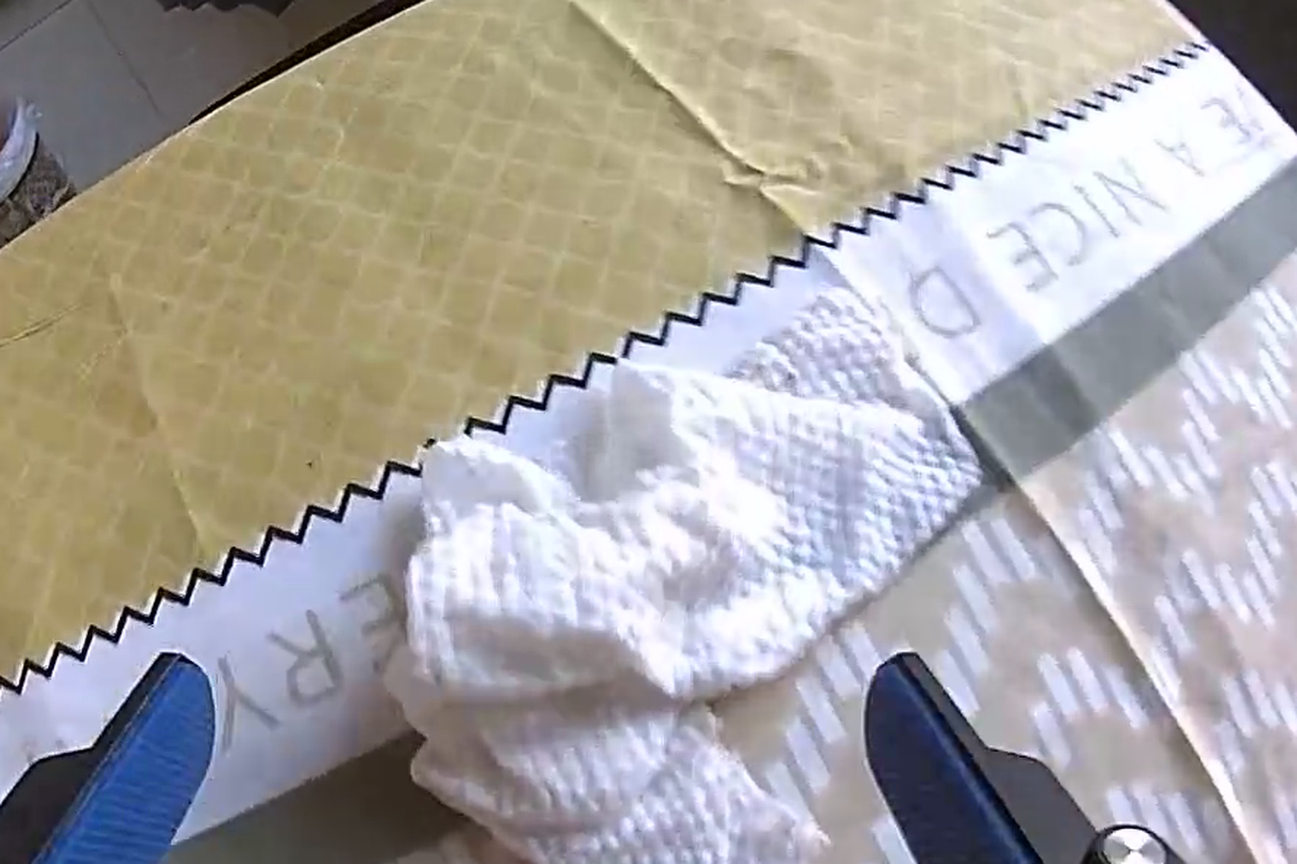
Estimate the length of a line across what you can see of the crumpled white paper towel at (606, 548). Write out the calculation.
Physical size ≈ 8.7 cm
Edges: (427, 468), (818, 643)
Apparent size = √((818 - 427)² + (643 - 468)²) = 428 px
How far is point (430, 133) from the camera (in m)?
0.229
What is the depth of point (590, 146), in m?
0.223
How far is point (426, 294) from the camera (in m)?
0.211
